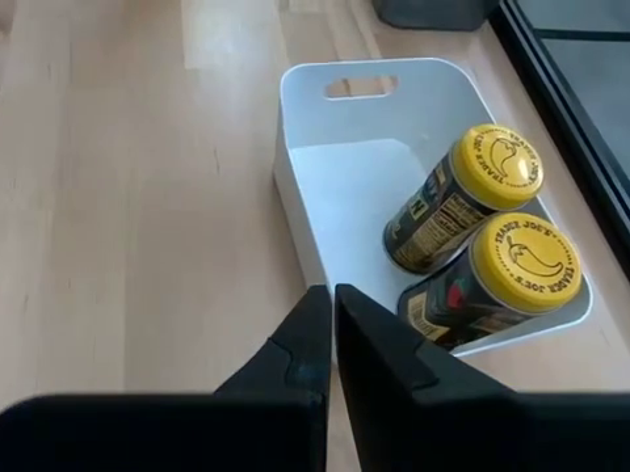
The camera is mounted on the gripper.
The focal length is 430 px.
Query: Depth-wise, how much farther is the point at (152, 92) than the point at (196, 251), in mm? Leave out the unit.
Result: 54
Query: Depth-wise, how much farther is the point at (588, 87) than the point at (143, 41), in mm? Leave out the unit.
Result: 1621
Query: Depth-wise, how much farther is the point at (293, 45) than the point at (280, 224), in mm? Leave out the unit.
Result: 91
